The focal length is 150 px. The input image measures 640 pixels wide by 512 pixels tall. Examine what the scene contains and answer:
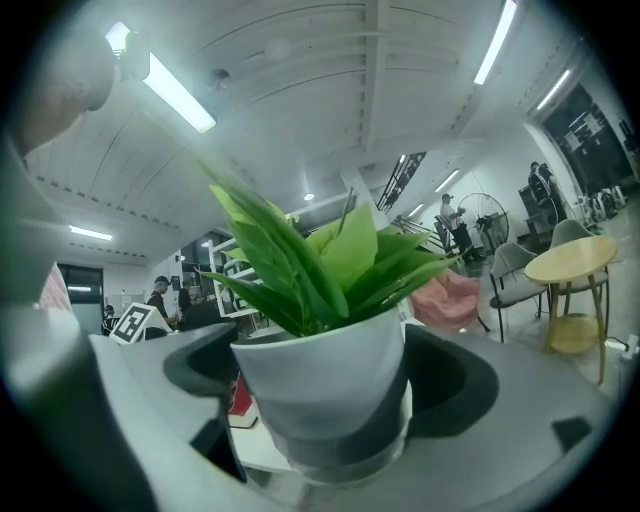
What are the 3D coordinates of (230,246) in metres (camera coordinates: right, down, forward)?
(-1.100, -0.086, 1.721)

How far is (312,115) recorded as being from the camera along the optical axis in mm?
1401

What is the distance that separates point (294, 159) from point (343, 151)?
31.00 inches

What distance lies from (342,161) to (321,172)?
1.464ft

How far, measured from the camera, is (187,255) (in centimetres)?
428.2

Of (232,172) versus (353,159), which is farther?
(353,159)

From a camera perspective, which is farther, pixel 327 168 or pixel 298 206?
pixel 298 206

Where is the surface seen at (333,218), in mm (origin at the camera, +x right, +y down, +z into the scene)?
(202, -478, 2019)

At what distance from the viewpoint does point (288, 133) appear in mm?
1562

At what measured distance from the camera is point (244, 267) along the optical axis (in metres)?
1.683

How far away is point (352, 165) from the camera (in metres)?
2.059

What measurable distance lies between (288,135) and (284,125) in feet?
0.510

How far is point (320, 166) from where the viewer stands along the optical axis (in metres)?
2.285

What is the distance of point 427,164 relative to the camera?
299.8 centimetres

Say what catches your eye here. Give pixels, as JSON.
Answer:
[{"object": "green leafy potted plant", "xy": [323, 372]}]

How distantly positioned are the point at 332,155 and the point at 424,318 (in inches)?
98.76

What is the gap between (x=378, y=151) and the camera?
2013 millimetres
